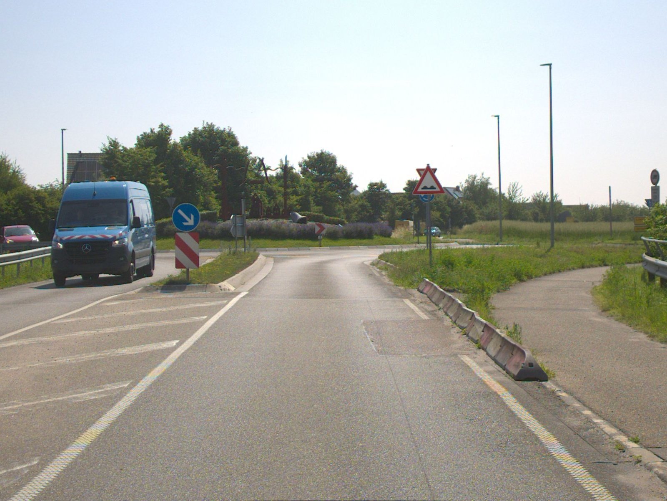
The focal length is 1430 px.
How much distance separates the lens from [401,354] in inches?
636

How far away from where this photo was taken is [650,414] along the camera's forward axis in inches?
438

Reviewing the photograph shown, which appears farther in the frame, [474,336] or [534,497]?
[474,336]

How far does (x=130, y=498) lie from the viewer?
771 centimetres

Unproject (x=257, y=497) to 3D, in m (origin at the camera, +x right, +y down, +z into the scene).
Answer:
(-0.42, 1.34, 7.85)

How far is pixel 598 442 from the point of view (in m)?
9.76

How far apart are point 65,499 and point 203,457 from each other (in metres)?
1.45

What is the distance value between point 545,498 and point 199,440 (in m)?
2.99

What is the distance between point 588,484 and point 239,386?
5067 mm

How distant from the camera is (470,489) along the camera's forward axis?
27.0 ft

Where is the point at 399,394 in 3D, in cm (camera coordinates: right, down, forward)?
(57, 123, 1231)

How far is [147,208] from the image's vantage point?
121 ft

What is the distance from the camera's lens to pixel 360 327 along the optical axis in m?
19.6

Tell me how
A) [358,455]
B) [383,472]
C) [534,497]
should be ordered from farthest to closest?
[358,455] > [383,472] > [534,497]

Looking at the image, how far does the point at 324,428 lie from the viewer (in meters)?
10.4

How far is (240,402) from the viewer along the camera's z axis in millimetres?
11766

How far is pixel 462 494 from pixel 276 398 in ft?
14.0

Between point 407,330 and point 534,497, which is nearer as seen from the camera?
point 534,497

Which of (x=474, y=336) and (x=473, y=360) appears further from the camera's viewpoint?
(x=474, y=336)

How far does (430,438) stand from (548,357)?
5.68 metres

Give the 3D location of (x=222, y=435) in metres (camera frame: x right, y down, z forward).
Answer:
(-0.78, 1.29, 10.05)

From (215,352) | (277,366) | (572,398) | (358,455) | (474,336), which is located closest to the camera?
(358,455)

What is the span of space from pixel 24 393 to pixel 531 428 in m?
4.55
